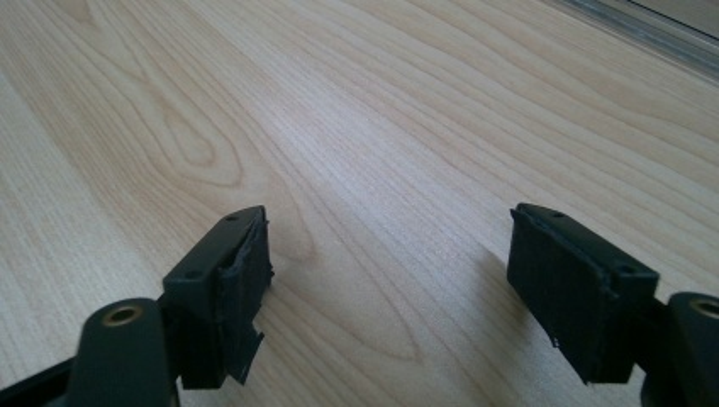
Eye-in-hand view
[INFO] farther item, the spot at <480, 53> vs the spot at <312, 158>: spot at <480, 53>
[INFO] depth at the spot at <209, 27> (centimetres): 16
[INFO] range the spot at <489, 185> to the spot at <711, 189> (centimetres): 7
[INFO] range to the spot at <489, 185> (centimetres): 12
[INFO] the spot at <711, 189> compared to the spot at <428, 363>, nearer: spot at <428, 363>
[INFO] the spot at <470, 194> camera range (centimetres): 12
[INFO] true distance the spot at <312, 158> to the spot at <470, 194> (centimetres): 5
